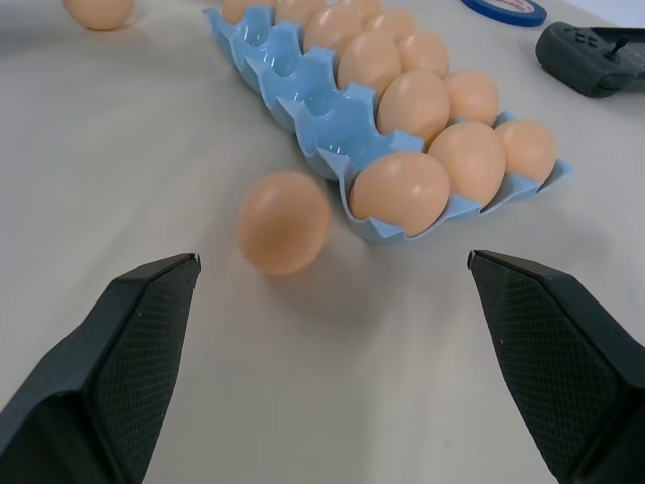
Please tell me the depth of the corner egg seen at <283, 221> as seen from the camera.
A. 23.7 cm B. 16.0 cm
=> B.
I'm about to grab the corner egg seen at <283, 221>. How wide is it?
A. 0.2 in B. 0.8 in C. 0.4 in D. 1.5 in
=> D.
